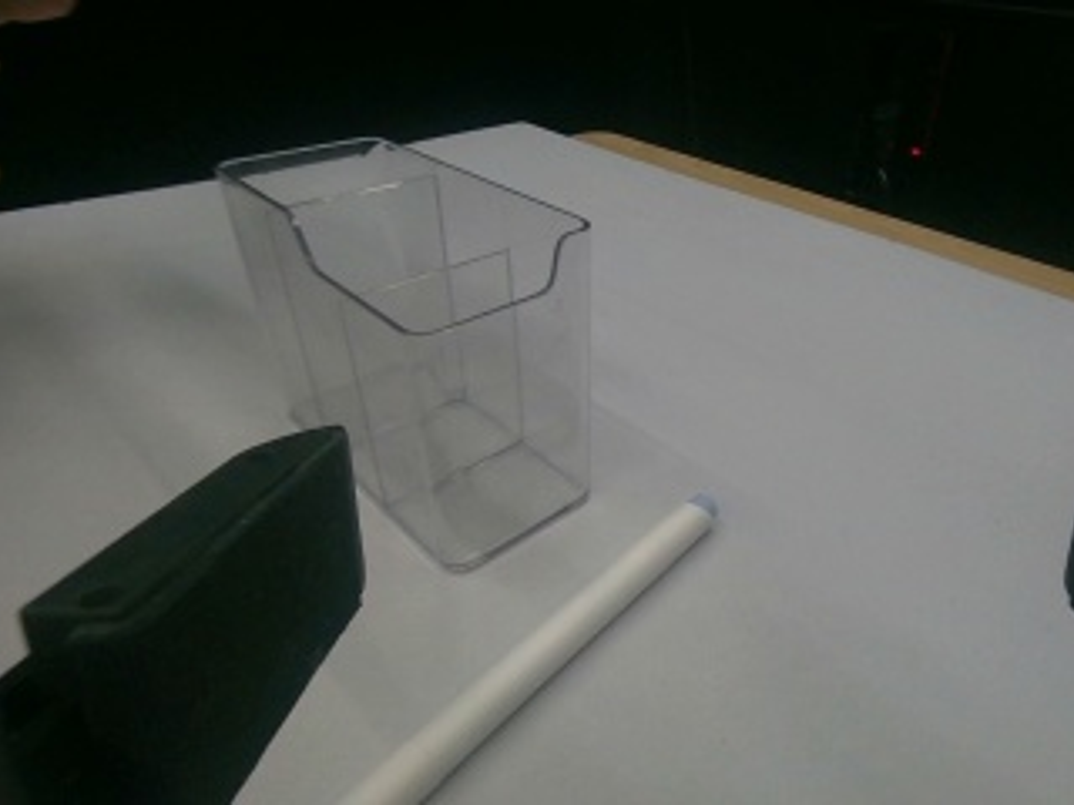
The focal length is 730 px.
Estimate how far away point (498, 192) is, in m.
0.23
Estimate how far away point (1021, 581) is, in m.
0.24
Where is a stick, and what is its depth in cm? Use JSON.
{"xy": [542, 662], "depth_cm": 19.4}
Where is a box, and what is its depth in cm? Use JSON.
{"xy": [424, 337], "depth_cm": 18.3}
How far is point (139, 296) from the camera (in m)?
0.38
